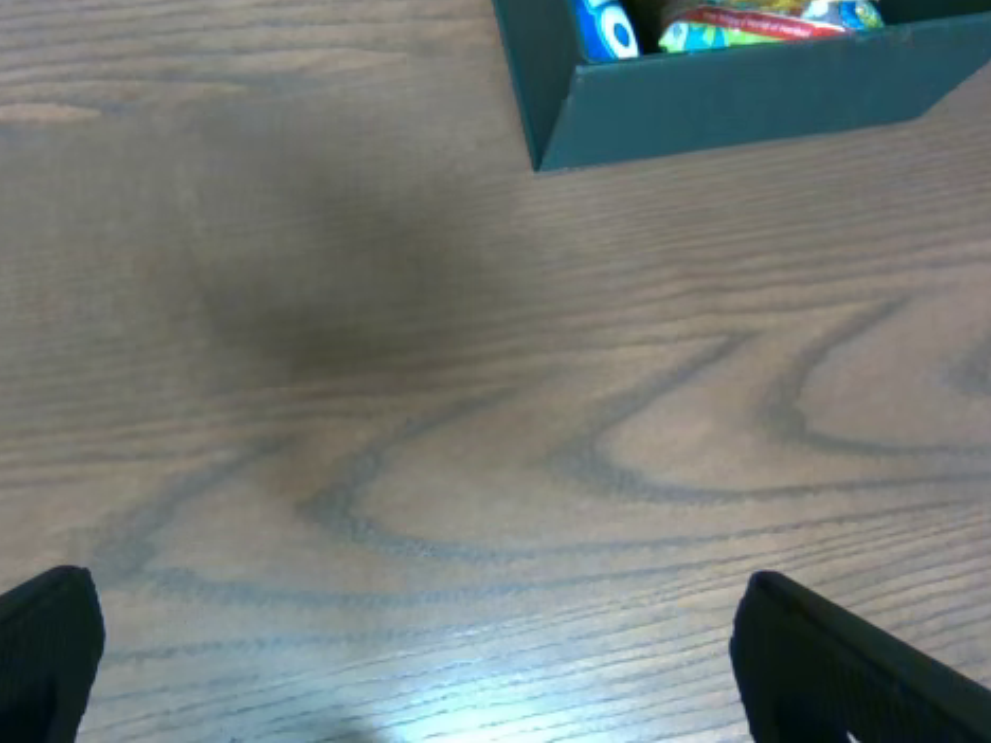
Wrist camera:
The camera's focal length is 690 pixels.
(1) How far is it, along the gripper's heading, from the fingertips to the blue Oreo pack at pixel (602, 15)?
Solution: 274 mm.
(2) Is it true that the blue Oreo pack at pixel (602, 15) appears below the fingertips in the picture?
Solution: No.
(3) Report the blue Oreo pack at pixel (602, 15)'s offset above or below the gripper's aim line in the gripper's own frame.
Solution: Up 77 mm.
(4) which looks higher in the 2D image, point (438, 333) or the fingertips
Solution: Point (438, 333).
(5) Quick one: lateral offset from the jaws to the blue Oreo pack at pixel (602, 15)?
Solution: Right 85 mm.
